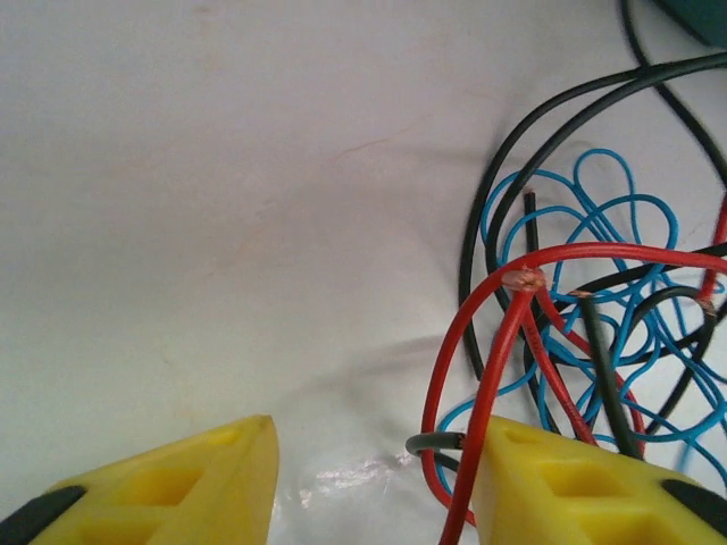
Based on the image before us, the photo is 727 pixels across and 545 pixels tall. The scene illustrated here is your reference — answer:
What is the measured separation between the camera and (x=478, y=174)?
5.55 inches

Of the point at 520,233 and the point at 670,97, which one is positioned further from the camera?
the point at 670,97

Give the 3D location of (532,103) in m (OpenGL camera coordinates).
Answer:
(0.058, 0.058, -0.154)

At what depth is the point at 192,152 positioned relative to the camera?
9.8 cm

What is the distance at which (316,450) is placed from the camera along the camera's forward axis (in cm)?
11.2

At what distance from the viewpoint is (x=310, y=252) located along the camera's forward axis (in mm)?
112

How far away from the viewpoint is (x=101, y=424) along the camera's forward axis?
8.9 cm

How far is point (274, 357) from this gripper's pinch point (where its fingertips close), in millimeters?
30

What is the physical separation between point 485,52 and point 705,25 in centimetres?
13.1

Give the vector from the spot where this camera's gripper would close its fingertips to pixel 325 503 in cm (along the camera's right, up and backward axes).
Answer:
(-1.1, -2.4, -2.0)

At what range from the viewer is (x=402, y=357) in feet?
0.41

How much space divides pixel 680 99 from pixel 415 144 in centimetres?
16.0

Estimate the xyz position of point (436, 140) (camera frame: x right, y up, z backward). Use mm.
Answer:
(22, 39, -132)

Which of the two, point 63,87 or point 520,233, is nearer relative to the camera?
point 63,87

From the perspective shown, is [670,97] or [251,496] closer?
[251,496]

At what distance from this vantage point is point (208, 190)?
99 mm

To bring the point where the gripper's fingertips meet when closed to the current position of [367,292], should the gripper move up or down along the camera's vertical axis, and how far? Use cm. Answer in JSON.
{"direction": "up", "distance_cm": 2.9}

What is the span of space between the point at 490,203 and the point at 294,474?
0.10 meters

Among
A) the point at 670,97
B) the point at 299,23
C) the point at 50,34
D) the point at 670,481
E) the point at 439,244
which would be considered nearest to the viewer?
the point at 670,481

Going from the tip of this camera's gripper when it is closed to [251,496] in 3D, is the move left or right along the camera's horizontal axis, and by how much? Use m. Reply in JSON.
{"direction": "left", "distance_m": 0.021}

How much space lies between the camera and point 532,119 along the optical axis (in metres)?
0.15

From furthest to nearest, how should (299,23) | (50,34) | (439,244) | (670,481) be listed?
(439,244) → (299,23) → (50,34) → (670,481)

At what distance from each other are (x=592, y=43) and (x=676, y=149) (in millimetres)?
71

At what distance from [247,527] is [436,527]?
0.08 metres

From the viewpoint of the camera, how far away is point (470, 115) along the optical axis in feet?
0.46

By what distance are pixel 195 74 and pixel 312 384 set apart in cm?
7.7

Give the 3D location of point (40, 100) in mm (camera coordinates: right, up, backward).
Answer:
(-61, 33, -84)
